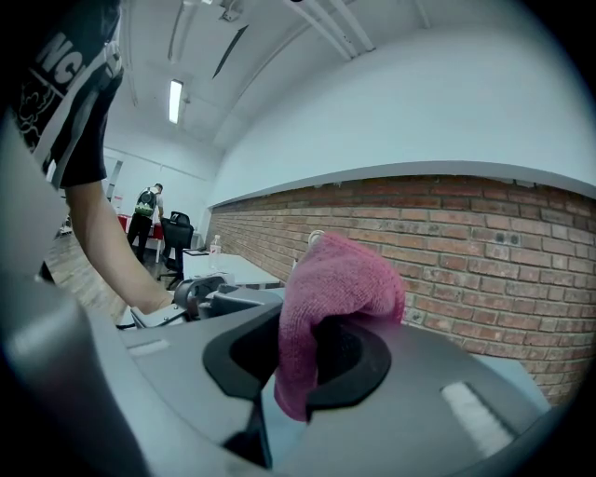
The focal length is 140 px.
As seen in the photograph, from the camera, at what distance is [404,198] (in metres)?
0.54

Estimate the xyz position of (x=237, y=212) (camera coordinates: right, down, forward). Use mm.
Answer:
(-892, -307, 1883)

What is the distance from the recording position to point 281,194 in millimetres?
1196

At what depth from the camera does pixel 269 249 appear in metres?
1.16

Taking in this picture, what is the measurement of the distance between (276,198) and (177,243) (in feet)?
4.97

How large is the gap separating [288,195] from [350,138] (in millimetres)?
640

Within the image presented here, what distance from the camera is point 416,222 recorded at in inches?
19.23

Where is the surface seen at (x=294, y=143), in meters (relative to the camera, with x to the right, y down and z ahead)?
(-0.047, -0.709, 0.988)

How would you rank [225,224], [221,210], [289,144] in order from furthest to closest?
[221,210] > [225,224] > [289,144]

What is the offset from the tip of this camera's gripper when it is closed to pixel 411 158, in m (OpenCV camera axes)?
(0.434, -0.346, 0.314)

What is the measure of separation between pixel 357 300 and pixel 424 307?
60.0 centimetres

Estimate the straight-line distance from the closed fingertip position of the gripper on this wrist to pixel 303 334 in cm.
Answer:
3.2

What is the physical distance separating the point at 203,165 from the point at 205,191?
745mm

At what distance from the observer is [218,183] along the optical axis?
9.308ft

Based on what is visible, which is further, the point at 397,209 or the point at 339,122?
the point at 339,122

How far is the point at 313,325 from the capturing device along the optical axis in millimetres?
79

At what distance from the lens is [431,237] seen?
17.28 inches

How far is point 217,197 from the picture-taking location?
2.57 meters

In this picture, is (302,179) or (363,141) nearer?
(363,141)

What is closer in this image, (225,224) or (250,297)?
(250,297)

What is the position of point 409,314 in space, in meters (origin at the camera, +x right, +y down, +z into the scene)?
(0.431, 0.318, 0.431)

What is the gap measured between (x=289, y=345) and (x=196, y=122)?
4.37 metres

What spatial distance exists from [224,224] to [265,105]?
87.28 inches

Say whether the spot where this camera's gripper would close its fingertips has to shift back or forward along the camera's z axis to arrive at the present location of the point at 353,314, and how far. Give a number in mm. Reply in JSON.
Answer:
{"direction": "back", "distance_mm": 28}

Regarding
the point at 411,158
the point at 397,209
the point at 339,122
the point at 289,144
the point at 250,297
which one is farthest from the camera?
the point at 289,144

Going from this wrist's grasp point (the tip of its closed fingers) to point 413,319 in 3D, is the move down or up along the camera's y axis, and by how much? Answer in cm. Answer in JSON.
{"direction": "down", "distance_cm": 28.1}

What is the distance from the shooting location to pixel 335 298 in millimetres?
77
